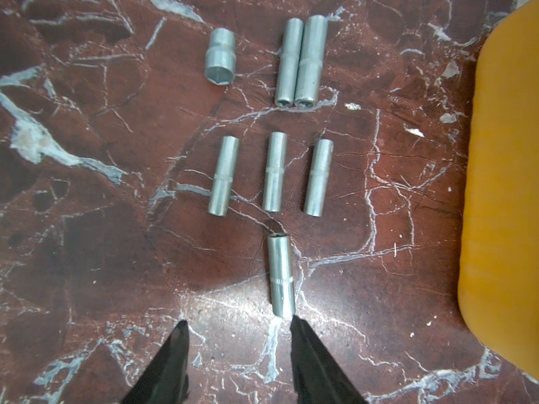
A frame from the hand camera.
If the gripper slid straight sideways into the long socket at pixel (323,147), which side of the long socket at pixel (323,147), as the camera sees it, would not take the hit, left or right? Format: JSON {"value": "right"}
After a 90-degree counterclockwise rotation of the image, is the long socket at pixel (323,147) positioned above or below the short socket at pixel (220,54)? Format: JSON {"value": "above"}
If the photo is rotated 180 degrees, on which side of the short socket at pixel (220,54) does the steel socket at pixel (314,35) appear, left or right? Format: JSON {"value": "left"}
